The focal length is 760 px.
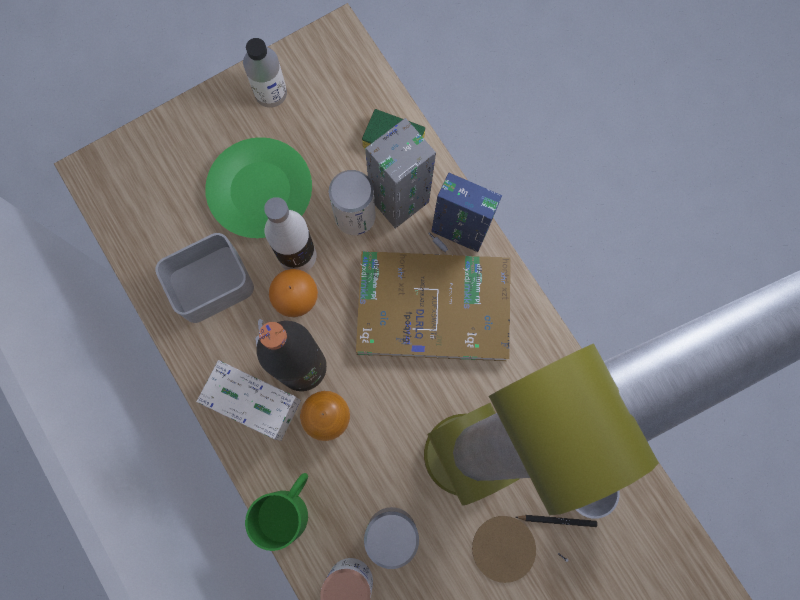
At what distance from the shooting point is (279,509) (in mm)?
1120

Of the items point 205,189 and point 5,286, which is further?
point 205,189

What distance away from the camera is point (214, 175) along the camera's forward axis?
121.8cm

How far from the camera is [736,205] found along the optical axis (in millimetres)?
1975

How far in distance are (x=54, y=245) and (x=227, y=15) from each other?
97.1cm

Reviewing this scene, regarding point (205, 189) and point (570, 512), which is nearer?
point (570, 512)

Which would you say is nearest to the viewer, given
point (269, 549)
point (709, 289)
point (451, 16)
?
point (269, 549)

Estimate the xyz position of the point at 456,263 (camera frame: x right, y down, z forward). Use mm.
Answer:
(88, -57, 1177)

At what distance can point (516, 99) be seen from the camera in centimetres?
203.2

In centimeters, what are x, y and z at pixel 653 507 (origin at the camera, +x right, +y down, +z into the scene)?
(37.9, 31.0, 113.0)

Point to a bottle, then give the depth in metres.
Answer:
(291, 355), 0.943 metres

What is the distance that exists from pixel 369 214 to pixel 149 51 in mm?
1233

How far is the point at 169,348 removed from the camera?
117.3 centimetres

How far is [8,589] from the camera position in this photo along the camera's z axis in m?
1.759

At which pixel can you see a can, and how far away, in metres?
(352, 202), 1.098 metres

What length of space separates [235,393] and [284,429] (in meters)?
0.094

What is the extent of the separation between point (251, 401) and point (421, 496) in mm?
290

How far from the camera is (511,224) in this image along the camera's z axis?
1.958 m

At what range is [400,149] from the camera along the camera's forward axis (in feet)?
3.375
